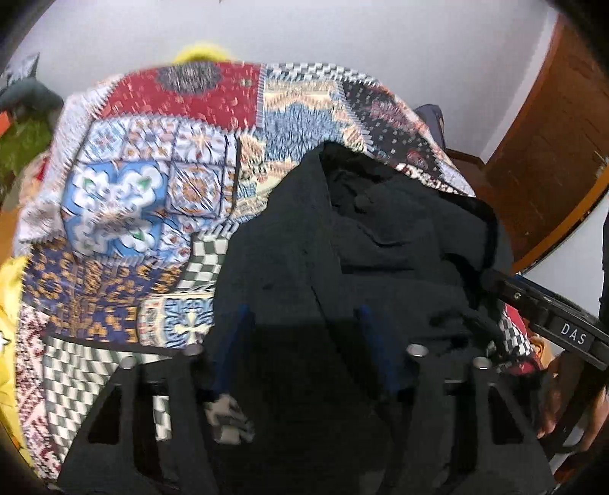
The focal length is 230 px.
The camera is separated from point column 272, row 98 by 12.7 inches.
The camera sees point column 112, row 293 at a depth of 6.8 inches.
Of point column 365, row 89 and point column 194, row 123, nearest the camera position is point column 194, row 123.
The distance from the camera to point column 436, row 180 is 11.6 inches.
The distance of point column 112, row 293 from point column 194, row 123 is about 9.0 inches.
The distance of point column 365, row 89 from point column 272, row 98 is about 7.2 inches.
